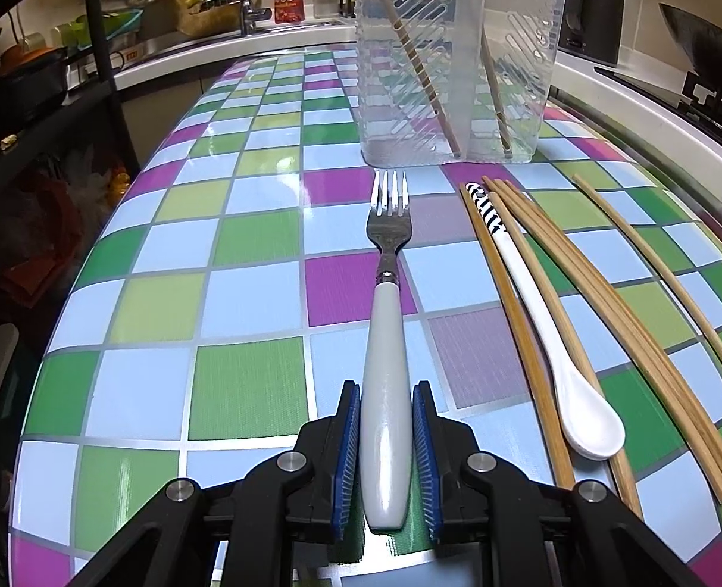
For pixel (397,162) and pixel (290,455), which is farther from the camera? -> Pixel (397,162)
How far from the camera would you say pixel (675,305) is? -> Roughly 0.151 m
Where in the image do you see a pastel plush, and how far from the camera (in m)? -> This photo doesn't show any pastel plush.
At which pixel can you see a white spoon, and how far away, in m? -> (553,342), 0.134 m
